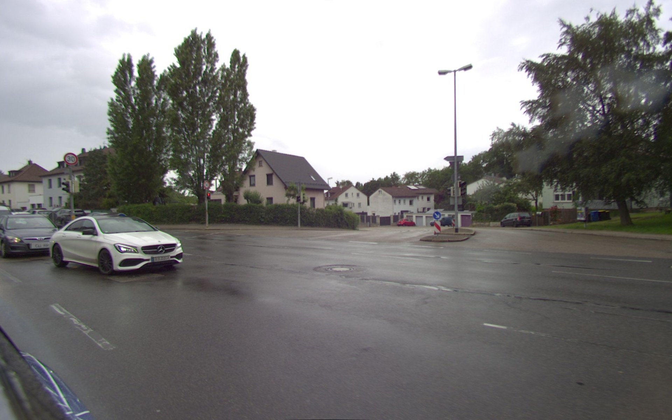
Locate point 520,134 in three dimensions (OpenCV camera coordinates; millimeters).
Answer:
(15728, -5985, 28966)

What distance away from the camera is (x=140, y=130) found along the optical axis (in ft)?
108

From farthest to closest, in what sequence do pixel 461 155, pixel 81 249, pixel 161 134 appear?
pixel 161 134 > pixel 461 155 > pixel 81 249

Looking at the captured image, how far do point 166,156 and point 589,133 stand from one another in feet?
118

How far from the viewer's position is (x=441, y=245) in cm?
1494

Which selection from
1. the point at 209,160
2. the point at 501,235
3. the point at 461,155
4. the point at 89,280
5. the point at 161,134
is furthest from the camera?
the point at 161,134

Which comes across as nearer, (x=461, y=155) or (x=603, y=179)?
(x=461, y=155)

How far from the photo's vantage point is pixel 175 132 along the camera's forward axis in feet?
105

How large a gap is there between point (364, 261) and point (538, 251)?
7024mm

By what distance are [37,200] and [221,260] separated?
2657 inches

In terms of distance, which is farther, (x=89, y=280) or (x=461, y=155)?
(x=461, y=155)

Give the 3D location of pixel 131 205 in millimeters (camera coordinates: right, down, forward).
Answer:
(-18601, -260, 32651)

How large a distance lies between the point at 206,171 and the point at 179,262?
76.0 ft

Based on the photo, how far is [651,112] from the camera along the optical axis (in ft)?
78.6

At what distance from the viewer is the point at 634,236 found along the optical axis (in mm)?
19818

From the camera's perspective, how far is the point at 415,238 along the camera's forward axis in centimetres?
1939

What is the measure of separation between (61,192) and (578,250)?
6533 centimetres

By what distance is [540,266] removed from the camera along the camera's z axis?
9.06 metres

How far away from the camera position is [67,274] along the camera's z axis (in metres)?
8.83

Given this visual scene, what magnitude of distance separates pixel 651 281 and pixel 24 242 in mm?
17496

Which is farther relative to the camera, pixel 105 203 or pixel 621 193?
pixel 105 203

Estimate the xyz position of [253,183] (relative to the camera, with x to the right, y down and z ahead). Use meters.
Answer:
(-10.01, -3.20, 45.02)

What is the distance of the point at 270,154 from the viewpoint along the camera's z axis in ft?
147
